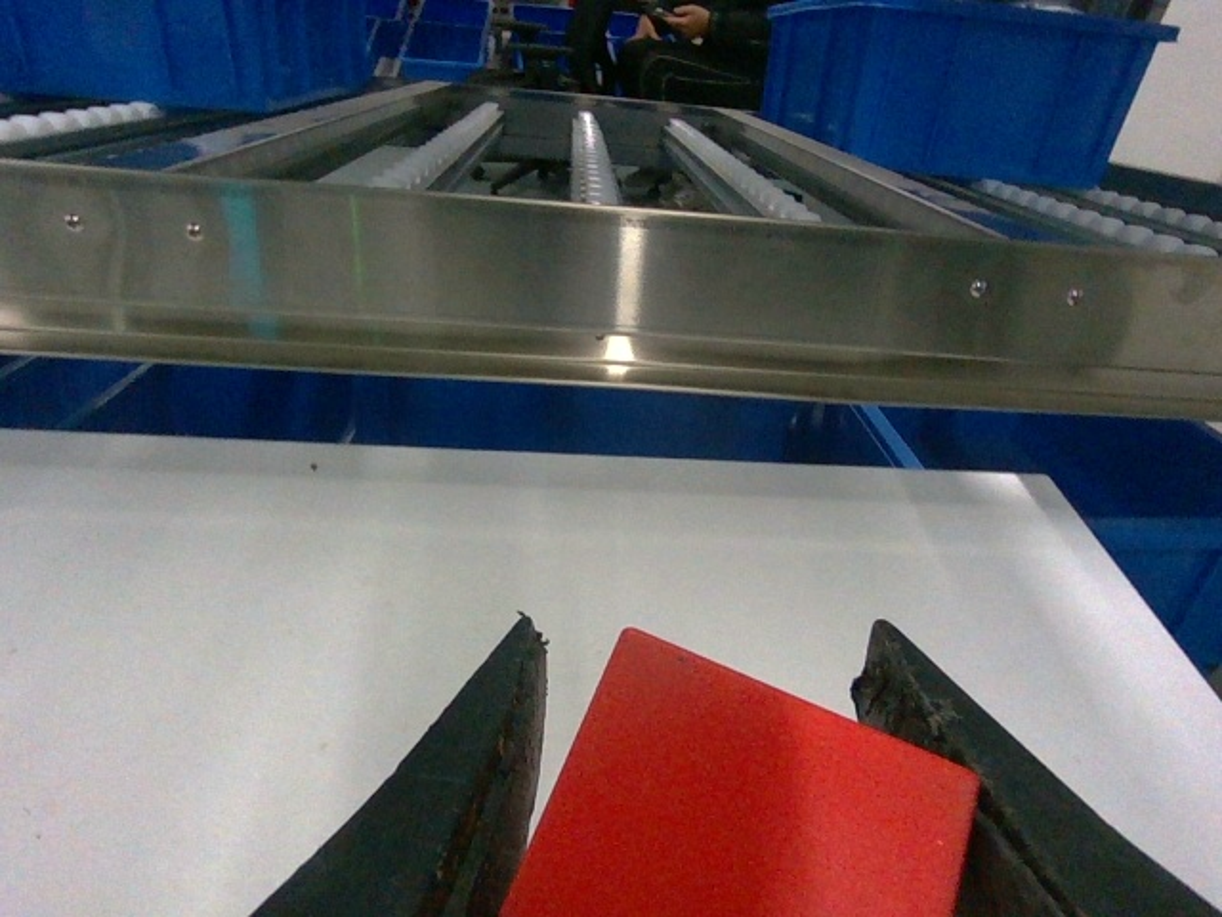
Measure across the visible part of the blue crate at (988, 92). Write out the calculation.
Physical size ≈ 45.3 cm
Opposite edges: (769, 64), (1127, 110)
Apparent size = √((1127 − 769)² + (110 − 64)²) = 361 px
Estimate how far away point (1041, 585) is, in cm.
46.5
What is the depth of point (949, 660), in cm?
41.3
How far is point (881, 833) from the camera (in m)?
0.082
